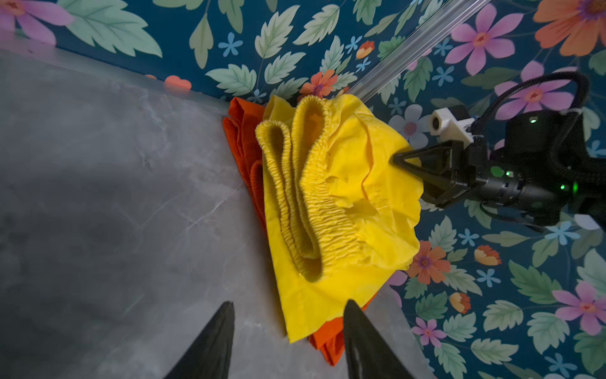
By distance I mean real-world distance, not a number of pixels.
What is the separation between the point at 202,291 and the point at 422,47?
1.724 feet

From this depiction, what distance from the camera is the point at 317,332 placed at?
216 mm

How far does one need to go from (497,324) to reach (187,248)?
556 millimetres

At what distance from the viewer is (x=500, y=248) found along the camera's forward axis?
0.384 metres

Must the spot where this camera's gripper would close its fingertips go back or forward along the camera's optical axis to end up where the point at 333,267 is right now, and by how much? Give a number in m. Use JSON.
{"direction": "forward", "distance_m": 0.089}

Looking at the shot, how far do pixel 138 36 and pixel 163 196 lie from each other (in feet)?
0.513

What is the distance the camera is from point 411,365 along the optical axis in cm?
34.9

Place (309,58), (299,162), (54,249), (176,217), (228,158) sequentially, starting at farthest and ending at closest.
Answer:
(309,58) → (228,158) → (299,162) → (176,217) → (54,249)

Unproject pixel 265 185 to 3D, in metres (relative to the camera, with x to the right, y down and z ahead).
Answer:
(-0.027, -0.006, 0.219)

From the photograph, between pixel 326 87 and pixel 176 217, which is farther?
pixel 326 87

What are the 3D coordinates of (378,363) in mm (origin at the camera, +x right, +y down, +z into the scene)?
(25, 45, 59)

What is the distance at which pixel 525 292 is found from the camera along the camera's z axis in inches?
14.61

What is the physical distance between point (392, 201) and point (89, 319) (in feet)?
1.005

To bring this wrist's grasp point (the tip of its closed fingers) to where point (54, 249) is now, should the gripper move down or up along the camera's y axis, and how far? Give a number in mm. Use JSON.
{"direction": "up", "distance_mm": 20}

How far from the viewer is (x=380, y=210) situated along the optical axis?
0.898 ft

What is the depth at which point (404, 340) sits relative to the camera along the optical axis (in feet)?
1.217

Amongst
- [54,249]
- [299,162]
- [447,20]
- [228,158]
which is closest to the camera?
[54,249]

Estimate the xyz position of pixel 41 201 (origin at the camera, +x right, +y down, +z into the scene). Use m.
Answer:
(-0.149, 0.005, 0.126)

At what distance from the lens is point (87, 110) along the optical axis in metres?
0.167

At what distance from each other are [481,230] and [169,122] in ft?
1.747

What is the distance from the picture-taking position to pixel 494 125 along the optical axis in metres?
0.372

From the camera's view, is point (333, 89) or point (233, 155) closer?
point (233, 155)

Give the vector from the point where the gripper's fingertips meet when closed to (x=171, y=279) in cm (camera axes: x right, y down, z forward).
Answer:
(-8.8, 1.0, 6.2)

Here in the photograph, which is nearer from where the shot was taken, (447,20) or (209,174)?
(209,174)

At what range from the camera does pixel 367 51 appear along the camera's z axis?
1.271 feet

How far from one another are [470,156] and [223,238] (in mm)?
304

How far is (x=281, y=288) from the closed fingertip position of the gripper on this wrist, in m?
0.106
